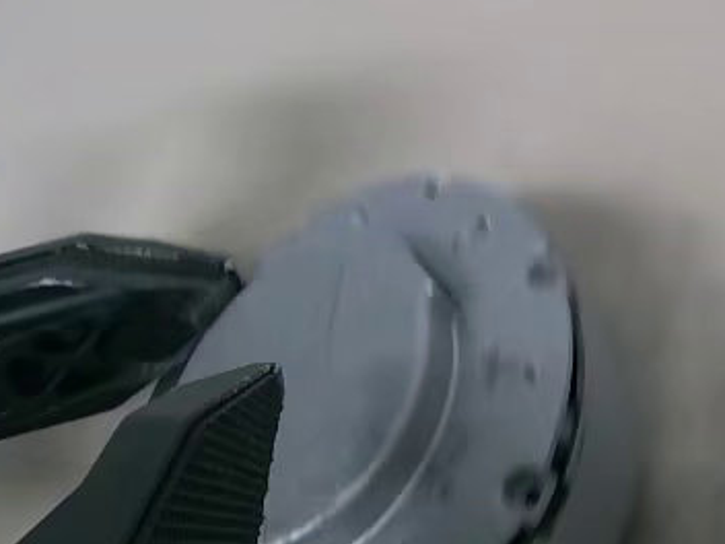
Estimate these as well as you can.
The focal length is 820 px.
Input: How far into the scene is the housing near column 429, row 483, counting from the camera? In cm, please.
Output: around 10.9 cm
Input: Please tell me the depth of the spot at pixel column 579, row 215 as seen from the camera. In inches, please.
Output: around 6.7 in
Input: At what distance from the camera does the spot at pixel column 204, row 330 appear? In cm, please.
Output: around 15.6 cm
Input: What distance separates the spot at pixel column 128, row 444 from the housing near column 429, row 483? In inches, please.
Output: around 1.8 in
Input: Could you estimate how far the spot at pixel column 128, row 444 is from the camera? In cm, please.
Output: around 7.6 cm
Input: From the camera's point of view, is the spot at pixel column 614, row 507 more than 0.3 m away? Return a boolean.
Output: false
